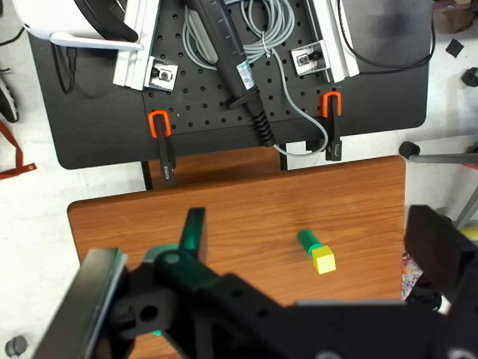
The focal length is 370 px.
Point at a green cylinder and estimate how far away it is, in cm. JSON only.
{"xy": [307, 239], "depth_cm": 65.9}
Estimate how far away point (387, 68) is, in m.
0.61
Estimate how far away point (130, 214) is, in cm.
62.4
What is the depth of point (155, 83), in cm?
55.8
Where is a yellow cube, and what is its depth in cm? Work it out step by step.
Position in the image: (323, 256)
Edge pixels: (320, 247), (327, 272)
Apparent size = sqrt((327 - 320)^2 + (272 - 247)^2) = 26 px
Actual size ≈ 4.1 cm
Depth = focal length * actual size / apparent size = 370 * 4.1 / 26 = 58.3 cm
